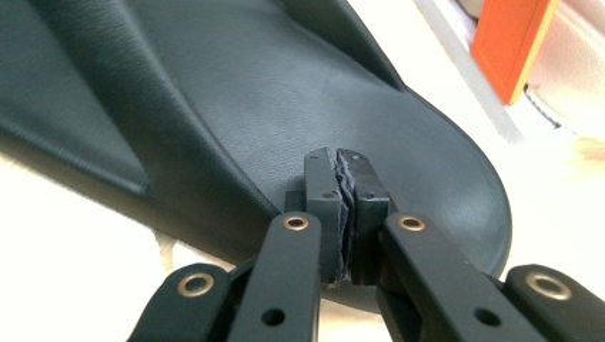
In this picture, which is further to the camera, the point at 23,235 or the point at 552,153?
the point at 552,153

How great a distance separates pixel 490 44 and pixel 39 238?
218 millimetres

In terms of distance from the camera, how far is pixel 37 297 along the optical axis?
0.329 feet

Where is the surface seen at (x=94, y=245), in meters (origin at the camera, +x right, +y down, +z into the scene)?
(-0.074, 0.026, 0.109)

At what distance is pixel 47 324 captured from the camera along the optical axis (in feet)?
0.32

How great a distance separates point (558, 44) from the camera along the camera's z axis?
0.15m

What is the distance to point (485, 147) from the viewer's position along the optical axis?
168mm

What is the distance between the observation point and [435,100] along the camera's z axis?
17.0 cm

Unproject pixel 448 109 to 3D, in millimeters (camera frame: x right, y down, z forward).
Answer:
(81, -34, 170)

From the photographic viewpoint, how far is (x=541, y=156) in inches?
6.91

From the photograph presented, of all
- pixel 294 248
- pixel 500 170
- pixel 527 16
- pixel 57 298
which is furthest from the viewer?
pixel 500 170

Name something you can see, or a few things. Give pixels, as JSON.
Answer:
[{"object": "slipper", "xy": [250, 91]}]

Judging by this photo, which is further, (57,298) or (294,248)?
(57,298)

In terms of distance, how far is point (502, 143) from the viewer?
0.564 ft

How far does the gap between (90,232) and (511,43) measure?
20.4 cm

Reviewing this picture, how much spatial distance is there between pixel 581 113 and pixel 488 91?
4.5 centimetres

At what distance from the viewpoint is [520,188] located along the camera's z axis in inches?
6.45

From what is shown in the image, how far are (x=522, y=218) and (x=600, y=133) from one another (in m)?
0.06
